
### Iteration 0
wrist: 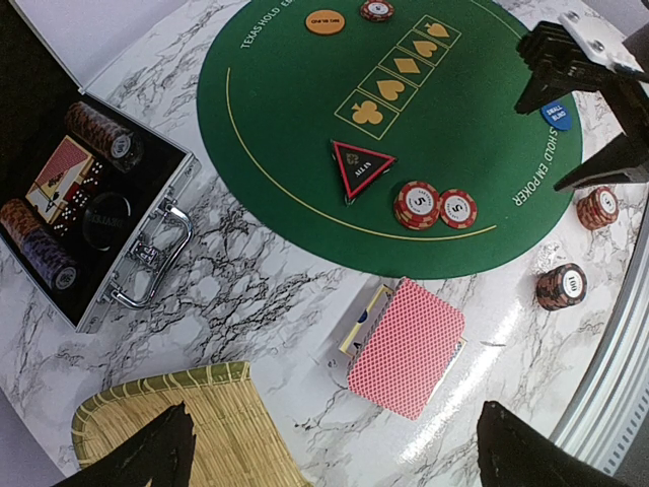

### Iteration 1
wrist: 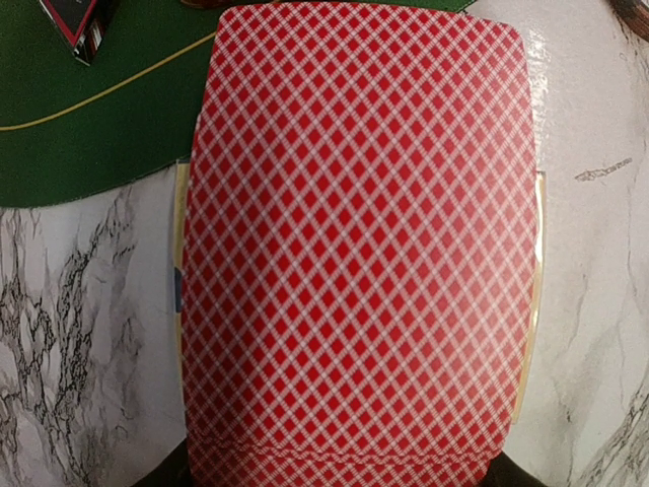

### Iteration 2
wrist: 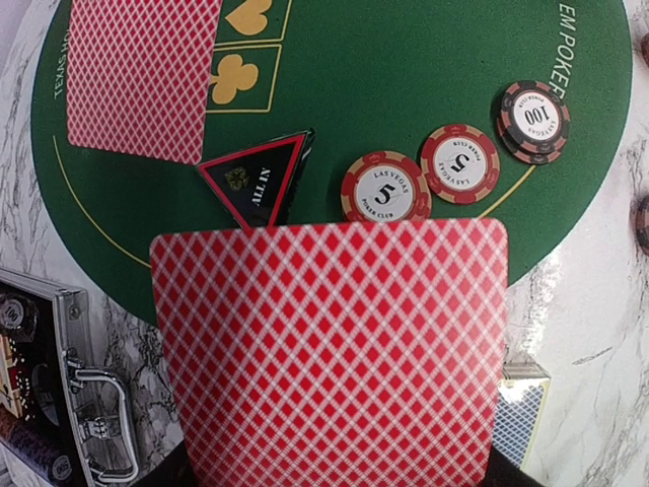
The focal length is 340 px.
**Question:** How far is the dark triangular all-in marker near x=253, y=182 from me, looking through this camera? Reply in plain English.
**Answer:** The distance between the lens and the dark triangular all-in marker near x=253, y=182 is 16.5 cm.

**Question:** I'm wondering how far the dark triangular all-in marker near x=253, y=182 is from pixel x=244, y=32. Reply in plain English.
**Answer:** The distance of pixel x=244, y=32 from the dark triangular all-in marker near x=253, y=182 is about 9.9 cm.

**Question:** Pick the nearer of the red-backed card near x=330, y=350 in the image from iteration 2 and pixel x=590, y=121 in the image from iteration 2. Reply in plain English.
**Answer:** Between pixel x=590, y=121 in the image from iteration 2 and the red-backed card near x=330, y=350 in the image from iteration 2, the nearer to the camera turns out to be the red-backed card near x=330, y=350 in the image from iteration 2.

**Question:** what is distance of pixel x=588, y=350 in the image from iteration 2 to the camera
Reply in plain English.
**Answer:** Measured from the camera, pixel x=588, y=350 in the image from iteration 2 is 15.0 cm away.

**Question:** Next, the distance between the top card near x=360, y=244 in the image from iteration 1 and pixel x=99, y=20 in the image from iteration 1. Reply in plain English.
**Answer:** distance from the top card near x=360, y=244 in the image from iteration 1 to pixel x=99, y=20 in the image from iteration 1 is roughly 13.4 cm

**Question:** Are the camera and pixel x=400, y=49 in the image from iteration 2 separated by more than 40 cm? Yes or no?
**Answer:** no

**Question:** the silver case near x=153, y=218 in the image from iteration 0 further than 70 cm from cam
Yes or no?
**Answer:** no

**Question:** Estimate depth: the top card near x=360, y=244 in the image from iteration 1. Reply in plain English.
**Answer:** The distance between the lens and the top card near x=360, y=244 in the image from iteration 1 is 5.6 cm.

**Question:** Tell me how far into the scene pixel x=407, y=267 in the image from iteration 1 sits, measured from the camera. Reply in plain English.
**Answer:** The camera's distance to pixel x=407, y=267 in the image from iteration 1 comes out to 5.6 cm.

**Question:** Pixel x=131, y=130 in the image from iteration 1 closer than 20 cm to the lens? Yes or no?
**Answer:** yes

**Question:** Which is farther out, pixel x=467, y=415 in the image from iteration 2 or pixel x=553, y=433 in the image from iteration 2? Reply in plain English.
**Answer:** Of pixel x=467, y=415 in the image from iteration 2 and pixel x=553, y=433 in the image from iteration 2, the one sitting further away is pixel x=553, y=433 in the image from iteration 2.

